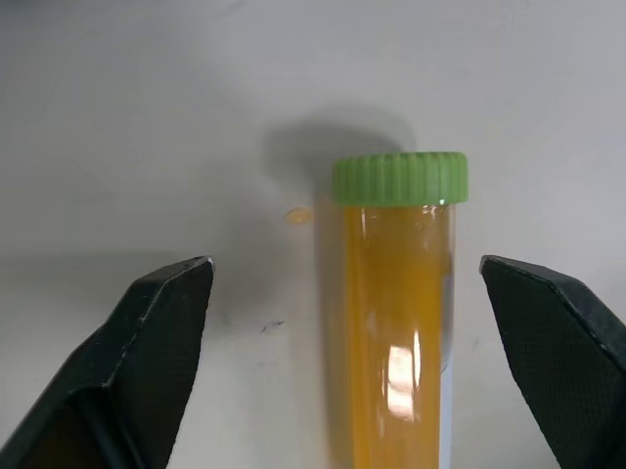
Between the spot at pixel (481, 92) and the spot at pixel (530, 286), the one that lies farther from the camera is the spot at pixel (481, 92).
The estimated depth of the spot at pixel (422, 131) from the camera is 118 mm.
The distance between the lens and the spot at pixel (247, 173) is 111 mm.
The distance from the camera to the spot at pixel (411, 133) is 118 mm.
